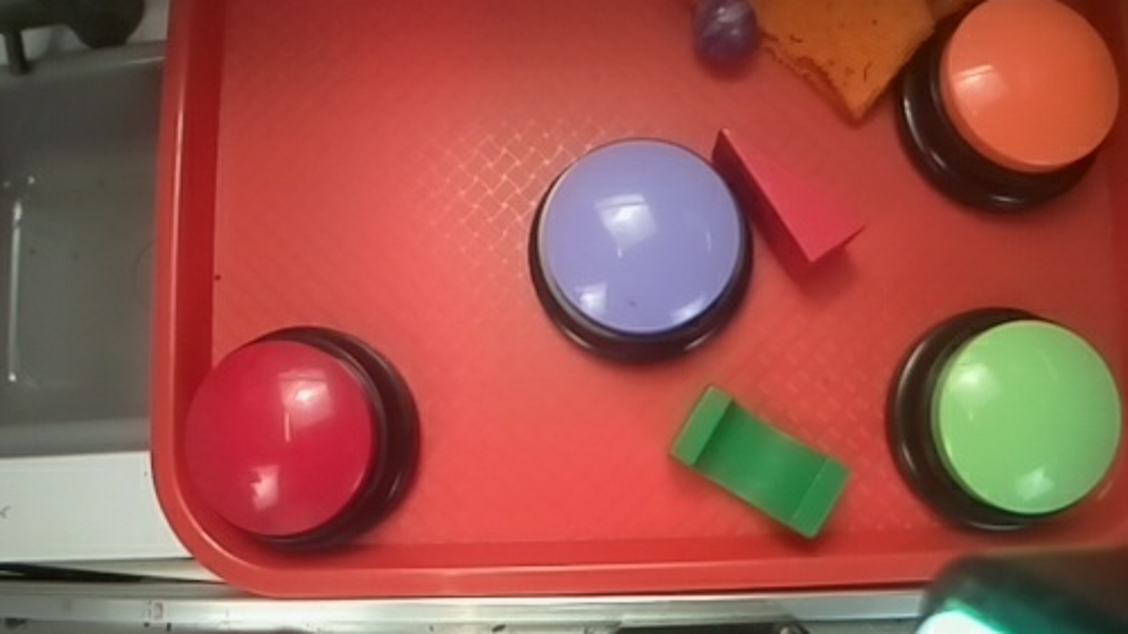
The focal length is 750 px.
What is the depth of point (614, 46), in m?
0.30
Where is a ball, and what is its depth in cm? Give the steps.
Location: (729, 28)
Endpoints: (693, 34), (759, 34)
Size in pixels = 759 - 693 = 66 px
Physical size ~ 2.6 cm
Distance from the camera = focal length * physical size / size in pixels = 750 * 2.6 / 66 = 29.5 cm
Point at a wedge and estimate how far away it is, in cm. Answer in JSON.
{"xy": [788, 197], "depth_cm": 26.8}
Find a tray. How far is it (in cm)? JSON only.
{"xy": [368, 129], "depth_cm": 30.1}
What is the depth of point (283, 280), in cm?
29.7
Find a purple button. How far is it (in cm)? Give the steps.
Location: (637, 249)
Endpoints: (640, 138), (640, 359)
Size in pixels = 359 - 138 = 221 px
Physical size ~ 8.1 cm
Distance from the camera = focal length * physical size / size in pixels = 750 * 8.1 / 221 = 27.5 cm
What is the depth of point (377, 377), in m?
0.28
